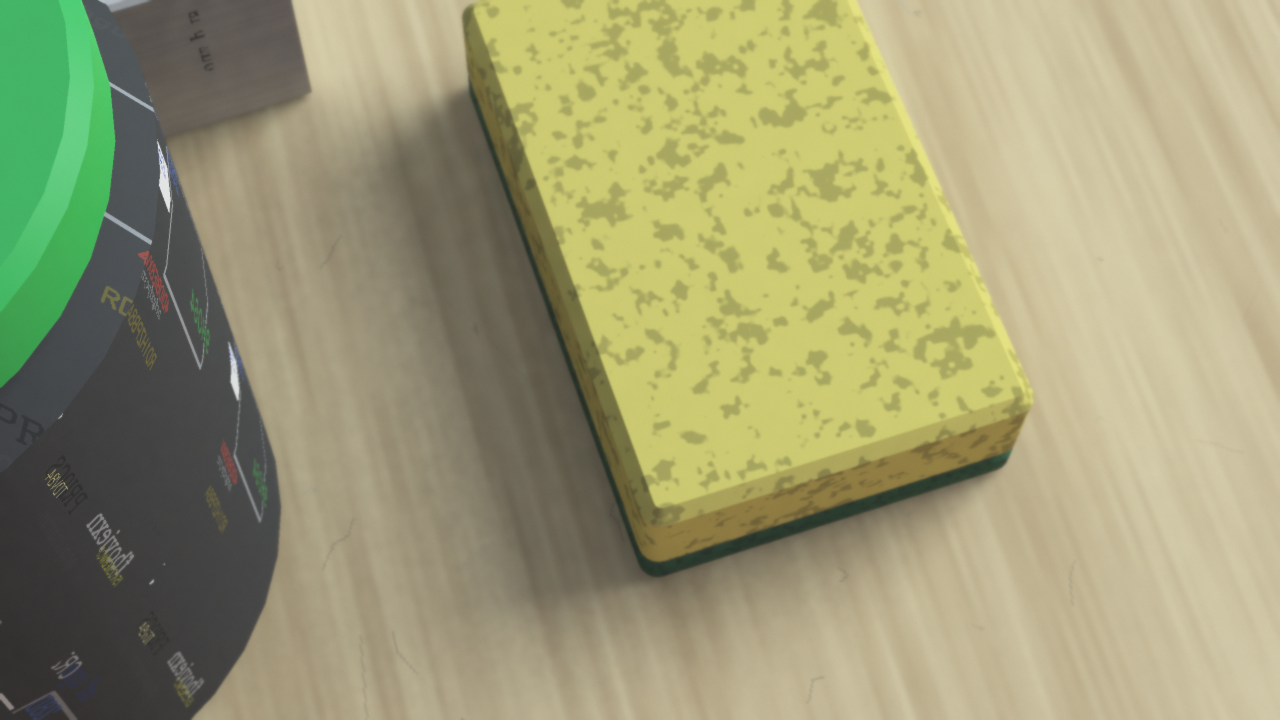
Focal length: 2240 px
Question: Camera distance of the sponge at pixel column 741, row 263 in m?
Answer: 0.335

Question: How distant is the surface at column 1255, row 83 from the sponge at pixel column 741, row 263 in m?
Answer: 0.104

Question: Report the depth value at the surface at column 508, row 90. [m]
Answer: 0.347

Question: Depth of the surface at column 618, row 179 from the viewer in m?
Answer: 0.341

